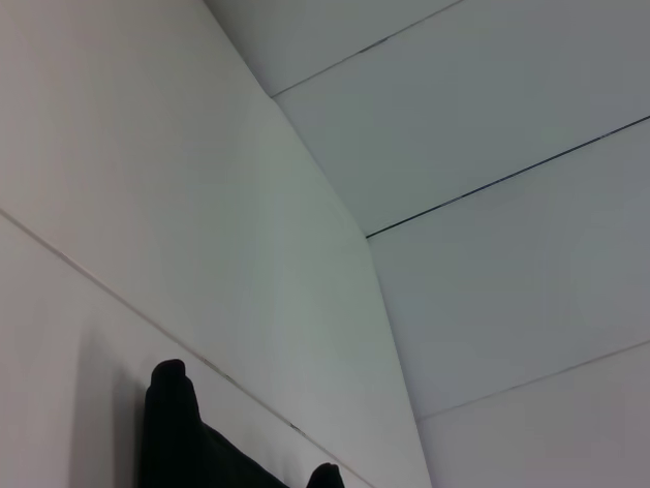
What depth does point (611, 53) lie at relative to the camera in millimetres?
1052

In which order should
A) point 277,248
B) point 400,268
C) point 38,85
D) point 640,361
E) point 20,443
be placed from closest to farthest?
1. point 20,443
2. point 38,85
3. point 277,248
4. point 640,361
5. point 400,268

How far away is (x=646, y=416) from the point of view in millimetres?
900

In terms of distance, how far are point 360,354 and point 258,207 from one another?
0.282 m

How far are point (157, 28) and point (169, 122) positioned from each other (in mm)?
130

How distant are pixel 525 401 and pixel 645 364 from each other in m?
0.179

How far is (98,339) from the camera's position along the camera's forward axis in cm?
35.7

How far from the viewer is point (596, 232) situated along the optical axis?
1080 mm

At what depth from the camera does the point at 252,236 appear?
660 millimetres

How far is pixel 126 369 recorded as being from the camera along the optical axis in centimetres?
37.0

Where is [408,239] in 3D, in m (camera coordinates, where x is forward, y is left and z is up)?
(1.241, -0.165, 0.009)

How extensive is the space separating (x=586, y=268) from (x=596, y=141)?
258mm

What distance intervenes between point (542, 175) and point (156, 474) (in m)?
1.017

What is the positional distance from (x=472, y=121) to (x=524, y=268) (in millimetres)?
271

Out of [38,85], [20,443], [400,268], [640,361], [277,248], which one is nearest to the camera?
[20,443]

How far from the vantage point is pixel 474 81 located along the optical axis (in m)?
1.045

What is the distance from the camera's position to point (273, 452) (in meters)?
0.506

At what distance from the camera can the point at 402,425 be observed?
94.0 centimetres

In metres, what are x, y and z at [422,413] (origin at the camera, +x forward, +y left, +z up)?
(1.042, -0.160, -0.279)

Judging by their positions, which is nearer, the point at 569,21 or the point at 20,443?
the point at 20,443

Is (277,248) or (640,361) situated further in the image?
(640,361)

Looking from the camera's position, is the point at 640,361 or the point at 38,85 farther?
the point at 640,361

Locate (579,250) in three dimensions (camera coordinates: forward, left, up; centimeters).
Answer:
(107.6, -42.9, -1.1)
